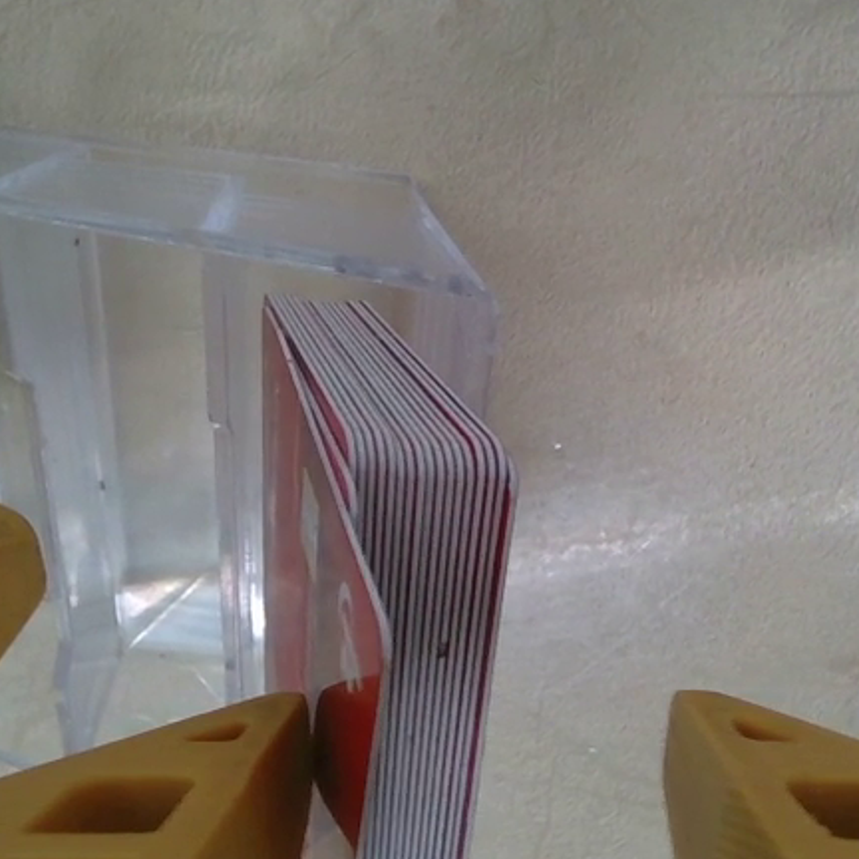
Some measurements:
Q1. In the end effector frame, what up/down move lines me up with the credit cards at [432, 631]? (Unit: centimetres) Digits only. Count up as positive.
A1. 2.0

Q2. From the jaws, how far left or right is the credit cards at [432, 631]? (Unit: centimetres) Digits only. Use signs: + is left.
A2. 0.6

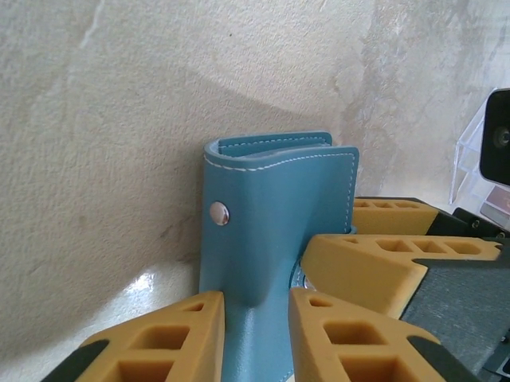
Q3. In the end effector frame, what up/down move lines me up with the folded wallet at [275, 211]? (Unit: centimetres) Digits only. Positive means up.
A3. 2.6

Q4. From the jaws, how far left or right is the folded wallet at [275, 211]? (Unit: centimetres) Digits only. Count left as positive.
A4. -0.6

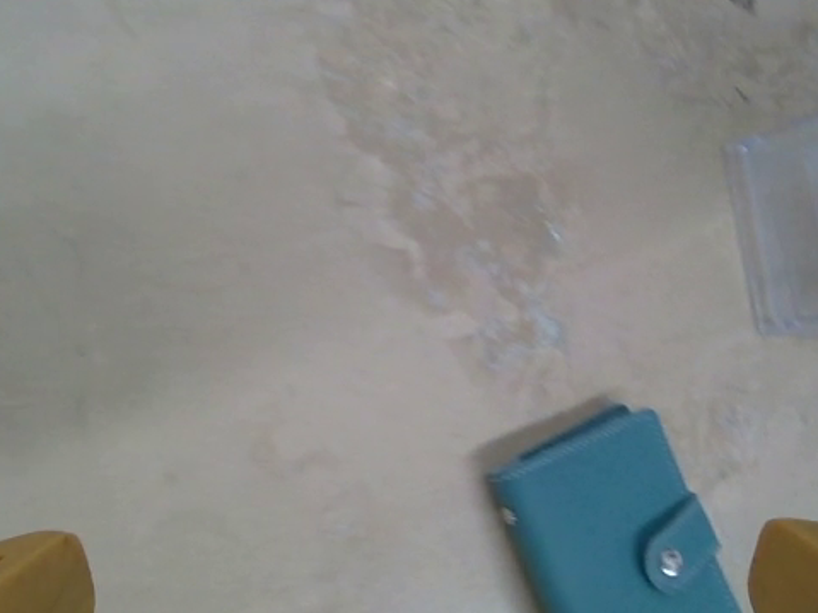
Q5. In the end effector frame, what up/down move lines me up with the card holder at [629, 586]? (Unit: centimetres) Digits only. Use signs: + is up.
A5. -11.7

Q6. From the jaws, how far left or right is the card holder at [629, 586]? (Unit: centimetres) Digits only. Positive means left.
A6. -7.6

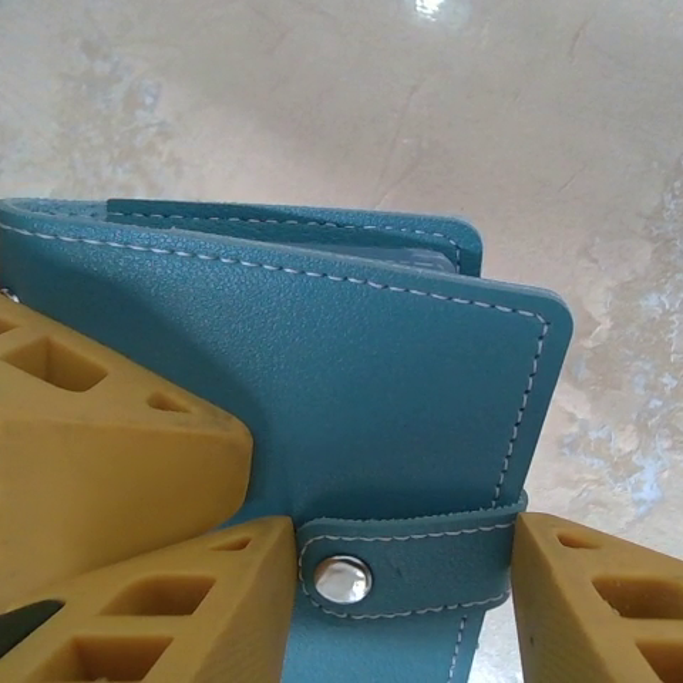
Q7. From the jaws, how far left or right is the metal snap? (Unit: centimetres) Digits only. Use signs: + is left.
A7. 1.1

